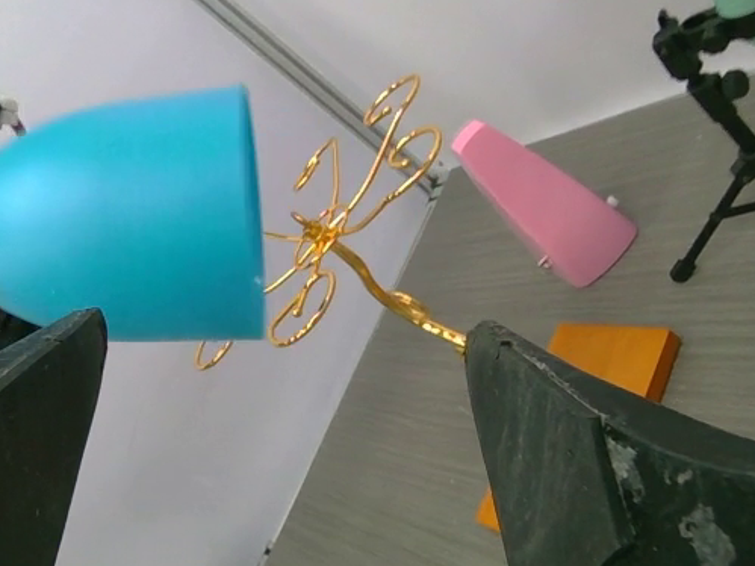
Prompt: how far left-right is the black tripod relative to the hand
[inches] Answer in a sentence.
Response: With respect to the gripper tips, the lateral displacement of the black tripod is 11.1 in right.

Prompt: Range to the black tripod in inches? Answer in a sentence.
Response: The distance between the lens and the black tripod is 17.7 in.

